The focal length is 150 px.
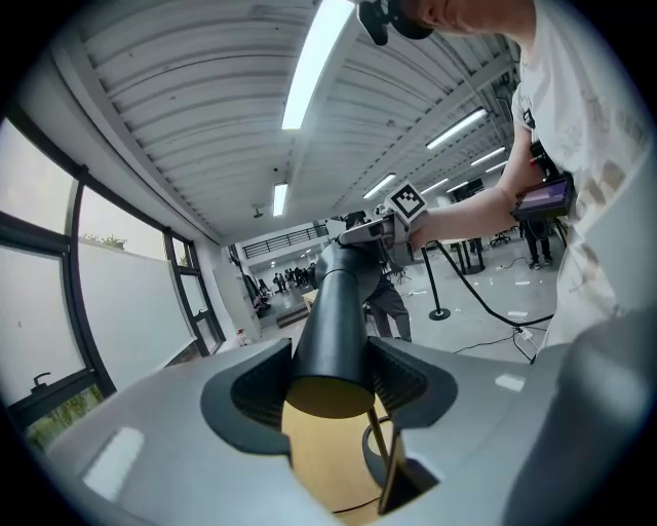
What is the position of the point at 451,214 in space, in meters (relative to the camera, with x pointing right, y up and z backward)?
(0.240, 0.094, -0.249)

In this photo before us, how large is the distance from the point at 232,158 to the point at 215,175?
387 millimetres

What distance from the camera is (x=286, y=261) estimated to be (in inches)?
175.73

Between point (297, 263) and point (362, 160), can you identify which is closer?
point (362, 160)

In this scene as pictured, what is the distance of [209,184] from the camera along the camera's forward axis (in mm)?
1866

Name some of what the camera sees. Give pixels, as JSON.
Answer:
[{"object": "black tube", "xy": [337, 308]}]

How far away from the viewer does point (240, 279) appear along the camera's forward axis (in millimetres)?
3269

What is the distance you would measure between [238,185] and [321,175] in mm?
1586

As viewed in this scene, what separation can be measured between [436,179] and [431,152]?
1.93m

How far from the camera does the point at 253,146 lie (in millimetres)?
1597

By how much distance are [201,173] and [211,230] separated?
199.0 centimetres

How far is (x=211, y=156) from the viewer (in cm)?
142.6

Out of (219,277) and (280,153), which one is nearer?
(280,153)

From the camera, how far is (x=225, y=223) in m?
3.27

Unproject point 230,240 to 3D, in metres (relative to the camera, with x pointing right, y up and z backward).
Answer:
(-2.674, 0.584, -3.825)

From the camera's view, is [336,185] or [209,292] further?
[336,185]

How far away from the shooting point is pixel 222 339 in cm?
261.3

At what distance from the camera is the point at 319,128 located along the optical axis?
168.8 cm
